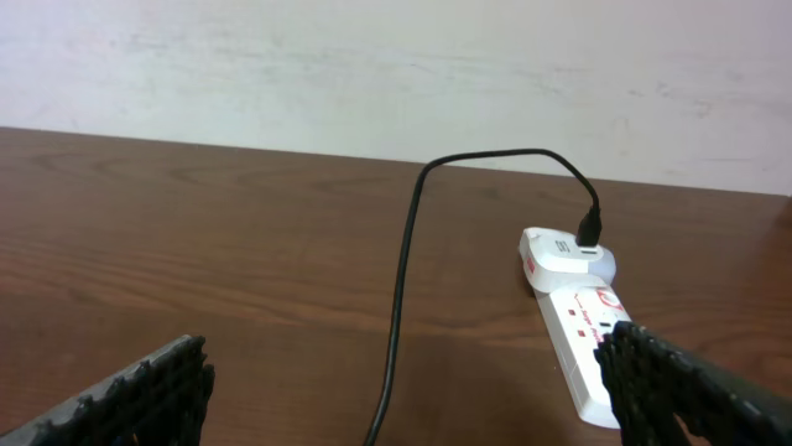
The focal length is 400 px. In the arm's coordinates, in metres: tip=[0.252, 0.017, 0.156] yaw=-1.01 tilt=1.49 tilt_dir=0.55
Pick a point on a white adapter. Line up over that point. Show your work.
White adapter: pixel (571, 271)
Spot straight below the gripper: below the picture
Error right in the picture ≈ 0.149 m
Error up in the picture ≈ 0.194 m
Picture right, in the arm's axes = (cos(yaw), sin(yaw)) = (cos(-1.01), sin(-1.01)) = (0.532, -0.847)
Picture up, in the arm's axes = (-sin(yaw), cos(yaw)) = (0.847, 0.532)
Move = error right × picture right + error up × picture up = 0.149 × (0.532, -0.847) + 0.194 × (0.847, 0.532) = (0.244, -0.023) m
Target = tip + move = (0.252, 0.017) + (0.244, -0.023) = (0.496, -0.006) m
Distance to move = √(0.244² + (-0.023)²) = 0.245 m
Lined up before moving (within 0.02 m)? 0.245 ≥ 0.02, so no
